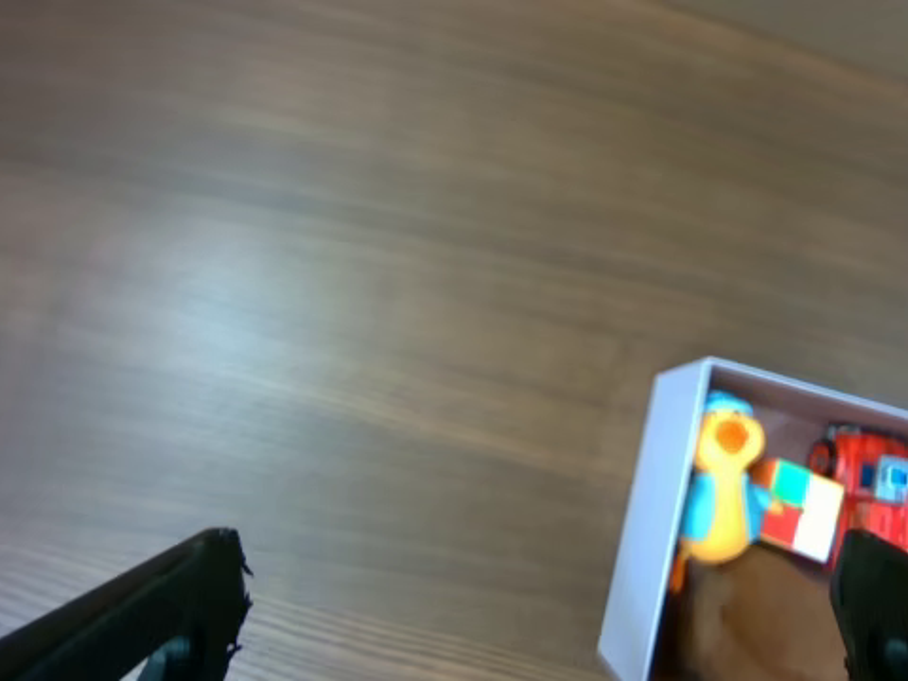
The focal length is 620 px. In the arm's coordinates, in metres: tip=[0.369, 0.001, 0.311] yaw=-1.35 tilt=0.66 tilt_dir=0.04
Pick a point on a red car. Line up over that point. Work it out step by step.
Red car: pixel (863, 454)
Spot straight below the gripper: (473, 485)
Error right in the picture ~ 0.253 m
Error up in the picture ~ 0.021 m
Picture right, in the arm's axes = (cos(yaw), sin(yaw)) = (cos(-1.35), sin(-1.35)) = (0.219, -0.976)
Picture up, in the arm's axes = (-sin(yaw), cos(yaw)) = (0.976, 0.219)
Move = error right * picture right + error up * picture up = 0.253 * (0.219, -0.976) + 0.021 * (0.976, 0.219) = (0.076, -0.242) m
Target = tip + move = (0.369, 0.001) + (0.076, -0.242) = (0.445, -0.241) m
Distance to move = sqrt(0.076**2 + (-0.242)**2) = 0.254 m
Lined up to begin with (within 0.02 m)? 0.254 >= 0.02, so no
